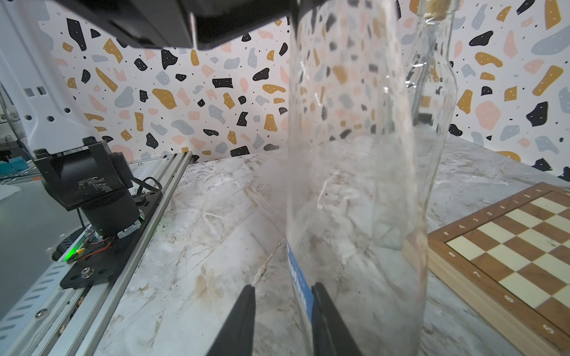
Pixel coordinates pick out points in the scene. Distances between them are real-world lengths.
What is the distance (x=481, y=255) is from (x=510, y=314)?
0.06 m

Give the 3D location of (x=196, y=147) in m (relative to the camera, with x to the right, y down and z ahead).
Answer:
(-0.270, -0.087, 0.640)

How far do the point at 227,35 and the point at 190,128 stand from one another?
59.6cm

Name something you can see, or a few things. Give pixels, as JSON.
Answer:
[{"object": "bottle", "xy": [355, 183]}, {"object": "blue label", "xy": [300, 281]}]

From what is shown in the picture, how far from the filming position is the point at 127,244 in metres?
0.32

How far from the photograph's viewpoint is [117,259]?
11.81 inches

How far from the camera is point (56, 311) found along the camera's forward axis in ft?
0.83

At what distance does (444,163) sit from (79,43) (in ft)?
2.82

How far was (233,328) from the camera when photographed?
0.07 metres

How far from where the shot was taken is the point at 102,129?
1.894 feet

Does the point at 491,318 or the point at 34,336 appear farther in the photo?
the point at 34,336

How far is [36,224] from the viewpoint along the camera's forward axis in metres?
0.41

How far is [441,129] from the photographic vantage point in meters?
0.20

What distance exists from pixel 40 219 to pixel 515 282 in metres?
0.73

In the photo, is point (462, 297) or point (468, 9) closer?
point (462, 297)

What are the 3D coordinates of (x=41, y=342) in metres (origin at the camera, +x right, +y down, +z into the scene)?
(-0.262, 0.165, 0.228)

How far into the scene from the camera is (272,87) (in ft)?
1.98

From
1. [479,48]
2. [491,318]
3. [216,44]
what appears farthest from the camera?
[479,48]
